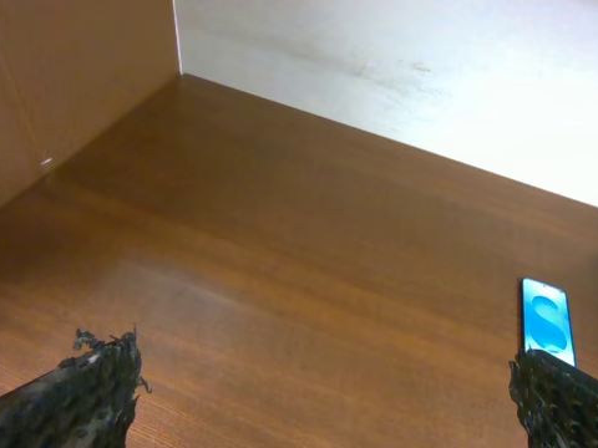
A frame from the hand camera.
Between pixel (x=385, y=375) and pixel (x=275, y=268), which is further from where the shot was taken?
(1) pixel (x=275, y=268) (2) pixel (x=385, y=375)
(1)
Range to pixel (x=288, y=101)?
(1) 15 inches (2) 36 inches (3) 23 inches (4) 10 inches
(2)
Along the viewing direction, how far away is pixel (x=213, y=177)?
(1) 7 inches (2) 14 inches (3) 29 inches
(3)
Farther one, pixel (x=550, y=240) or pixel (x=336, y=411)?
(1) pixel (x=336, y=411) (2) pixel (x=550, y=240)
(2)
How far is pixel (x=336, y=411) from pixel (x=550, y=240)?
(1) 21 inches (2) 14 inches (3) 33 inches
(1)
